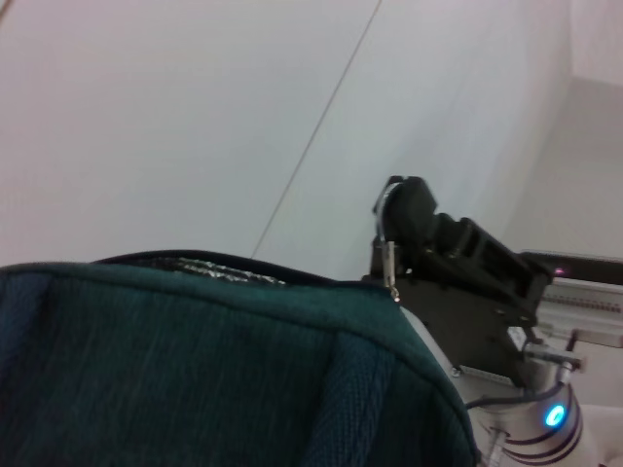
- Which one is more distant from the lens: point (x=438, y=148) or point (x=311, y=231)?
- point (x=438, y=148)
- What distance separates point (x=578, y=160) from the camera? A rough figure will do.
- 152 cm
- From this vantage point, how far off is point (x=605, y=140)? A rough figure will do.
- 151 cm
